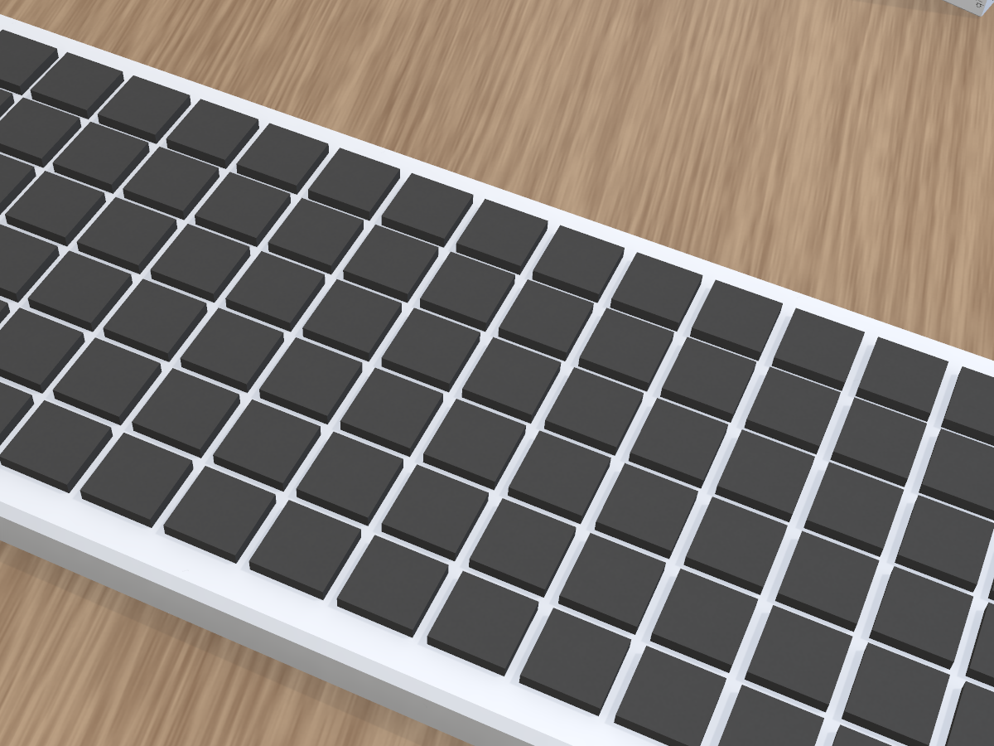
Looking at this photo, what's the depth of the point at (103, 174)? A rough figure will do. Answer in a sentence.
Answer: I'd estimate 38 centimeters.
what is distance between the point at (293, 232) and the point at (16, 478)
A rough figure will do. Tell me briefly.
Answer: 8 centimeters or so.
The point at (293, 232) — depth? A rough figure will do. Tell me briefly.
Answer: Depth: 37 centimeters.
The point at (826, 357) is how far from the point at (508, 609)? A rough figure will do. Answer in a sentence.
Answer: I get 10 centimeters.
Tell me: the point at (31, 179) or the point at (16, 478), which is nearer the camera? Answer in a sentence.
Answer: The closer one is the point at (16, 478).
